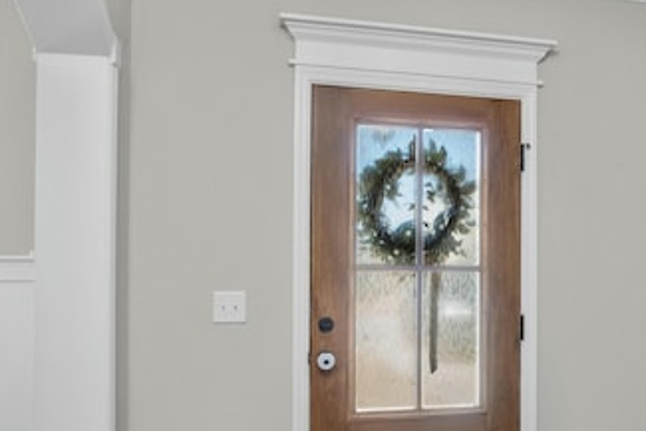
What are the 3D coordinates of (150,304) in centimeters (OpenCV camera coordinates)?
(-65, 35, 255)

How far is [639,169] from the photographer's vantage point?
2781 millimetres

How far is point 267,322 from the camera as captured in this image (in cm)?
258

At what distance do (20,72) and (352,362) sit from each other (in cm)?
188

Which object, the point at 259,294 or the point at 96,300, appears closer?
the point at 96,300

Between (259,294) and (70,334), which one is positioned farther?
(259,294)

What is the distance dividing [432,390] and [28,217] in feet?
6.14

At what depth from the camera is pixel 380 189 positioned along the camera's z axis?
8.80ft

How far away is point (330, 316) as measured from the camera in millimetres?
2591

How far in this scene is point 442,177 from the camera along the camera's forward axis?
8.86 ft

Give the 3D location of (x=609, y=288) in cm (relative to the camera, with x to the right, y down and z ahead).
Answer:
(131, 33, 272)

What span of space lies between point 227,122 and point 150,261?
62cm

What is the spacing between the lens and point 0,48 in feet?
9.86

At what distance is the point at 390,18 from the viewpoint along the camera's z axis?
9.02ft

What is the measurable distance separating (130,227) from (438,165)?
49.4 inches

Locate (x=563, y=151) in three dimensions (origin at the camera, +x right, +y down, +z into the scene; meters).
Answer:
(1.08, -0.29, 2.76)

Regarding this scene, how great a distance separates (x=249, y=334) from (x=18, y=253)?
1093mm

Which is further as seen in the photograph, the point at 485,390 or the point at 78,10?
the point at 485,390

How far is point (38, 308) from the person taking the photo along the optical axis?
215 centimetres

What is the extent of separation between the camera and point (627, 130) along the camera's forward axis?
280 cm

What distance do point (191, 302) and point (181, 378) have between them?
0.97ft
